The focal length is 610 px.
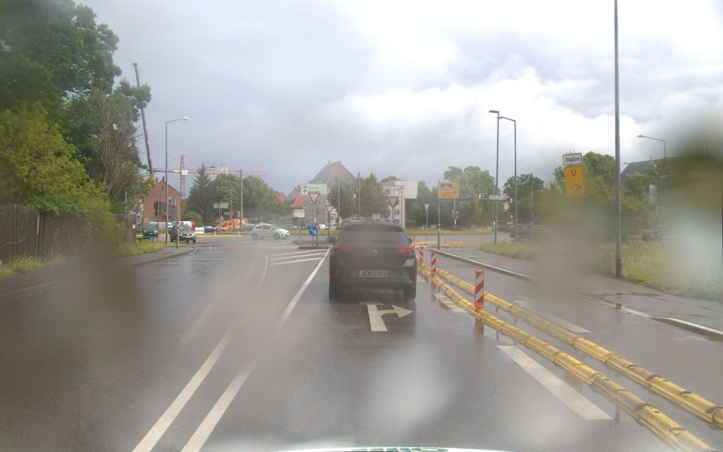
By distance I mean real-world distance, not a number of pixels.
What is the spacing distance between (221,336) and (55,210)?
16.1m

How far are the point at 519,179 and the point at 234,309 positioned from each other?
1107 centimetres

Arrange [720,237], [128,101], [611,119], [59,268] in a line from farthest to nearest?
[720,237]
[128,101]
[59,268]
[611,119]

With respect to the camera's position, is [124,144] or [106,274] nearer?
[106,274]

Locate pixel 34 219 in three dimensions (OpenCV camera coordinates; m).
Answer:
(-11.27, -0.10, 20.55)

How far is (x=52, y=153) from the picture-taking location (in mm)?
26950

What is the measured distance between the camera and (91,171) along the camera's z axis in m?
33.1

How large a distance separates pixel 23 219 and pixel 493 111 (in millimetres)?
26912

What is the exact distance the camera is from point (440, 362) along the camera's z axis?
10460 mm

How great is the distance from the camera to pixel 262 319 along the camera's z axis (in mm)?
9782

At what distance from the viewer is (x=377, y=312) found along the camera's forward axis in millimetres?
10495

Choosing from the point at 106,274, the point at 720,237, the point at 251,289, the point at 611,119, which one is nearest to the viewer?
the point at 251,289

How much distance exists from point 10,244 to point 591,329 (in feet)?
57.3

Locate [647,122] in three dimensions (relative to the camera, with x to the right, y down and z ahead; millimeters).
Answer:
(8256, -2813, 17902)

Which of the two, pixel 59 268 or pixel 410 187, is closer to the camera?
pixel 59 268

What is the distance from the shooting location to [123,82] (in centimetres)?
3925

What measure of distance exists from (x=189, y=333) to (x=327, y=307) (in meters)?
3.43

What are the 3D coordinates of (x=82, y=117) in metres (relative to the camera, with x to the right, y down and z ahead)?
(-15.39, -5.38, 32.82)

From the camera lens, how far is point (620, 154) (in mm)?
18338

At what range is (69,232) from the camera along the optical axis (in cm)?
2419

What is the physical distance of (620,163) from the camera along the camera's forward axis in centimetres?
1818

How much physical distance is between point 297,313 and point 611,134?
11.7m

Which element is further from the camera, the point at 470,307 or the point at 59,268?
the point at 59,268
